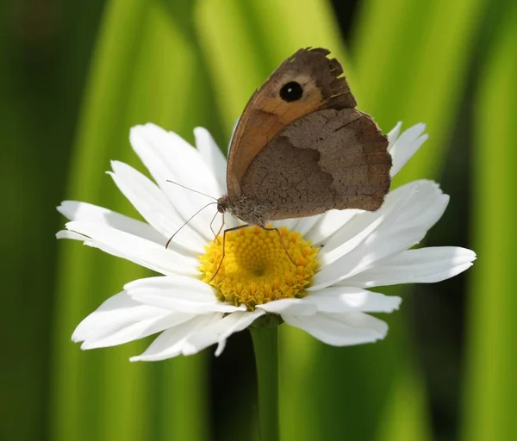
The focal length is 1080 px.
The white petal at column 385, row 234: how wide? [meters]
0.006 m.
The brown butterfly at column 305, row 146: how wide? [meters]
0.023 m.
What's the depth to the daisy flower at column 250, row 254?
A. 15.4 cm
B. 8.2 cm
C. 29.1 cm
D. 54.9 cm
A. 15.4 cm
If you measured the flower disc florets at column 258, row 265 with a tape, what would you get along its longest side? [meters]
0.017 m.
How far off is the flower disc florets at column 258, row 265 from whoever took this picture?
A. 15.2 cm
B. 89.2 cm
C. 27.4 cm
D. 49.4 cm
A. 15.2 cm
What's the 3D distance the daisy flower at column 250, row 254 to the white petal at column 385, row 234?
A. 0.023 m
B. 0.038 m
A. 0.023 m
